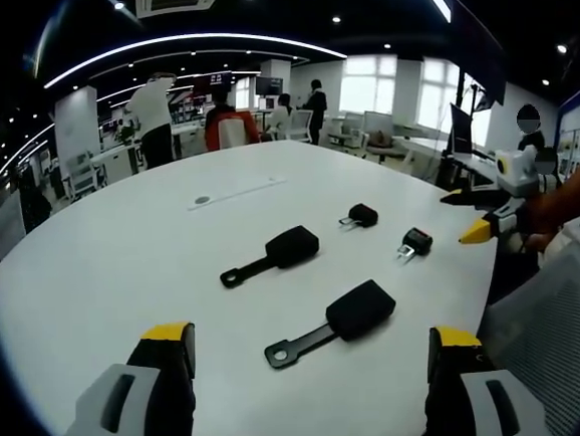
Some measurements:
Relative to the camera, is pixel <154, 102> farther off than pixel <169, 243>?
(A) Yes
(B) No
(A)

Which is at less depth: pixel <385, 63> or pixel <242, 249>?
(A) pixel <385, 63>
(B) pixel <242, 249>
(B)

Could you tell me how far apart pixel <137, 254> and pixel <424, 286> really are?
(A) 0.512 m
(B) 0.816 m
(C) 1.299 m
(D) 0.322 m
(A)

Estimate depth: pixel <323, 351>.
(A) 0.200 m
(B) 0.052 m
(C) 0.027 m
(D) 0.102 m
(A)

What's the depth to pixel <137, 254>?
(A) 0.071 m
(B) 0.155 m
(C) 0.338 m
(C)

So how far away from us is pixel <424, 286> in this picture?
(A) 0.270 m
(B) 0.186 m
(A)

